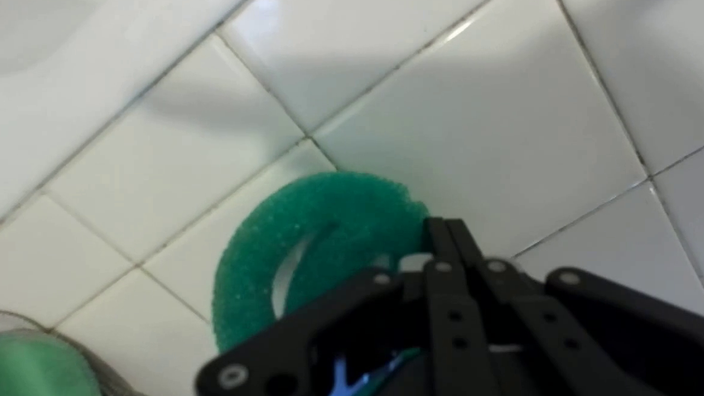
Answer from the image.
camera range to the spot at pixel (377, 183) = 6.6 inches
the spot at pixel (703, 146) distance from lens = 7.5 inches
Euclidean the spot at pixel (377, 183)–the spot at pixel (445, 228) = 1.2 inches
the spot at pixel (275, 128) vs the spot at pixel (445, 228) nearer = The spot at pixel (445, 228)
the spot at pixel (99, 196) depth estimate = 8.1 inches
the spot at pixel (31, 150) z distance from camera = 7.8 inches
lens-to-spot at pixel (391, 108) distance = 7.3 inches
